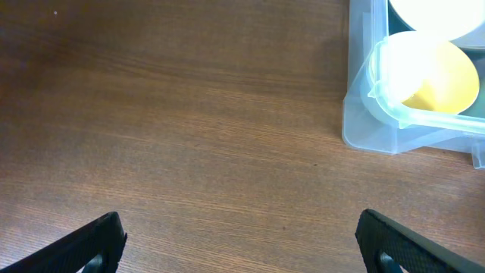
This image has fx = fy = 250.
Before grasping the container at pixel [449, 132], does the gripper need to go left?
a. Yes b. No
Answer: b
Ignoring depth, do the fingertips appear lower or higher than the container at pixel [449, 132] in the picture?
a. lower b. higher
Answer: a
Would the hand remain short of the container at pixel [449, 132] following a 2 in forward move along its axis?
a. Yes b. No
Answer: a
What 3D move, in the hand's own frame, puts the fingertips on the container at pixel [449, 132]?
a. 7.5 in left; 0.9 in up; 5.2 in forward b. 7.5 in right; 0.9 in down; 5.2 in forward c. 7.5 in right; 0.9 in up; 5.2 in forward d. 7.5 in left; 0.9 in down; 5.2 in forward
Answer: b
